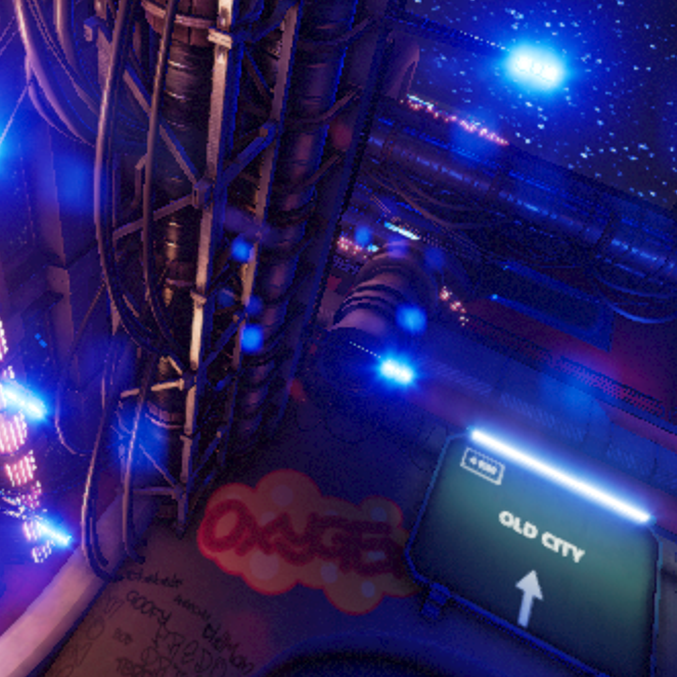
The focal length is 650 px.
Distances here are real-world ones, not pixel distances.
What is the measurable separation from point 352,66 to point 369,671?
59.5 feet

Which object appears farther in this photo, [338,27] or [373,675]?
[373,675]

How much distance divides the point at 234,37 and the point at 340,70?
13.1ft

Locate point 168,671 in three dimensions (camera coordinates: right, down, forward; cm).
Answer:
(-450, 868, 1796)

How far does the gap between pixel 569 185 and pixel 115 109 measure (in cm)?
4294

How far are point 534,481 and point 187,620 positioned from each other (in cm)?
1223

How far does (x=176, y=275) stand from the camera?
39.3 feet

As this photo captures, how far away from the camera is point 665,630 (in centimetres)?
2175

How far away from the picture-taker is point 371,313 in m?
22.3

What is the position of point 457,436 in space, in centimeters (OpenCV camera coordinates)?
(415, 335, 2369)

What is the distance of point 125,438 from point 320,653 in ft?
30.4

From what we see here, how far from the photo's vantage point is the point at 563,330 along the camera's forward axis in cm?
4538

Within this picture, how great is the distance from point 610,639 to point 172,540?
43.5 ft

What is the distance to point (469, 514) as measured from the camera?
22049mm

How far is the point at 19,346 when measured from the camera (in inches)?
579

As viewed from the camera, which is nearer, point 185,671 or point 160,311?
point 160,311

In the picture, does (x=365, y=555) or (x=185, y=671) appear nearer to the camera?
(x=185, y=671)

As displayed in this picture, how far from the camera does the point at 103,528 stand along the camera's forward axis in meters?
18.1

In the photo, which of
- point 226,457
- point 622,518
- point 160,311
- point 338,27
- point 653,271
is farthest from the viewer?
point 653,271

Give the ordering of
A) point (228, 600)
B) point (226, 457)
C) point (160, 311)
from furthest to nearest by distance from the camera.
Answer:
point (226, 457)
point (228, 600)
point (160, 311)

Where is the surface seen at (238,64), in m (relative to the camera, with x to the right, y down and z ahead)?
(-1.49, -4.08, 9.32)

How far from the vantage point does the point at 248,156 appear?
10597 millimetres

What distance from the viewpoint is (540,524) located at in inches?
882
